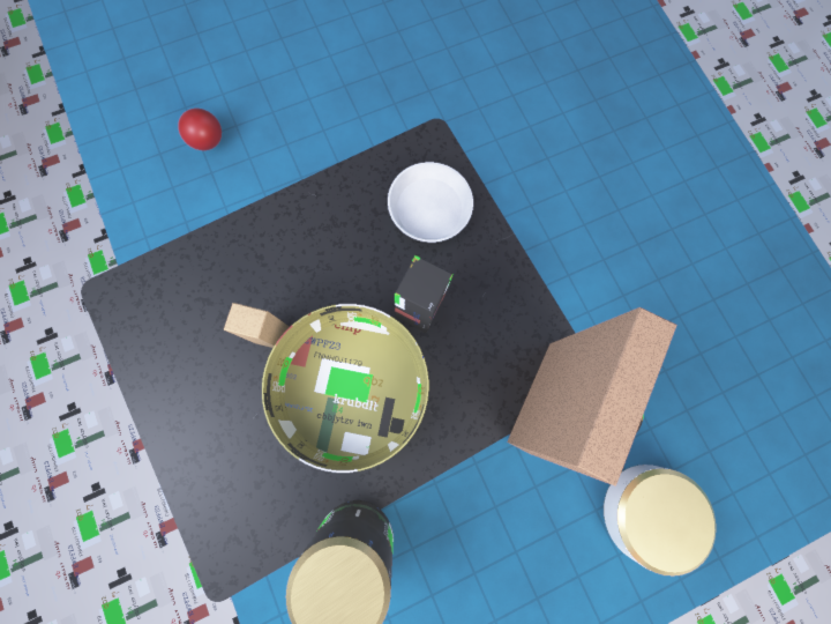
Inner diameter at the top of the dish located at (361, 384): 137 millimeters
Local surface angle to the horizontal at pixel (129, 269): 0°
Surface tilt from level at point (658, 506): 0°
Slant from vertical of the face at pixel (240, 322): 90°
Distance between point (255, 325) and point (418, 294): 131 millimeters
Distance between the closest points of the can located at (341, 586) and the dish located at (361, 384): 30 millimeters
